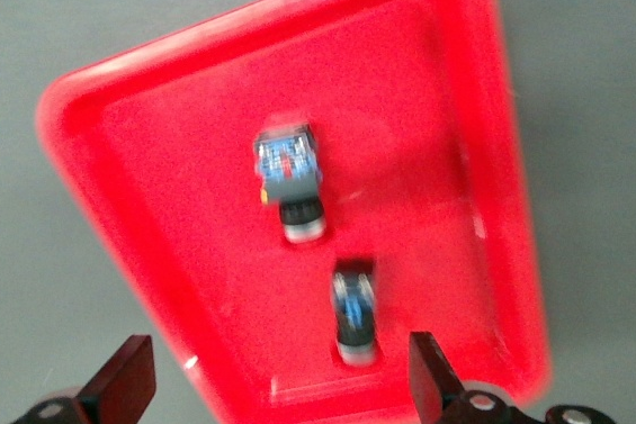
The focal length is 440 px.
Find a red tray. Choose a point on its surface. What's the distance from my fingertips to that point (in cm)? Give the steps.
Where the fingertips would meet: pixel (283, 361), depth ≈ 16.4 cm
Red tray: pixel (381, 51), depth ≈ 25.4 cm
Forward = object depth - fingertip depth = 25.4 - 16.4 = 9.0 cm
Right of the fingertips ≈ 5.1 cm
Down from the fingertips ≈ -14.7 cm
Total distance = √(forward² + right² + down²) = √(9.0² + 5.1² + (-14.7)²) = 18.0 cm
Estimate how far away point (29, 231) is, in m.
0.328
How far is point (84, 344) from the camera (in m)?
0.375
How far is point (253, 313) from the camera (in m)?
0.347
